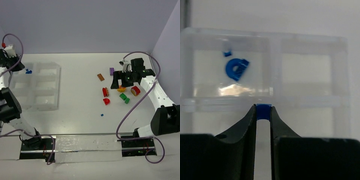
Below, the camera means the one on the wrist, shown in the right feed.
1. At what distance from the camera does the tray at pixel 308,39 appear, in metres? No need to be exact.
Approximately 0.26 metres
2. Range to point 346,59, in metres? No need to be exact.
Approximately 0.35 metres
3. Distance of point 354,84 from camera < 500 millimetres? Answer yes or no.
Yes
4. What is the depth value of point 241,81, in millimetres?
Approximately 304 millimetres
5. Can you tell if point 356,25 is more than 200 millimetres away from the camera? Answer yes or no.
Yes
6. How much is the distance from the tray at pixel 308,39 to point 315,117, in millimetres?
Approximately 174 millimetres
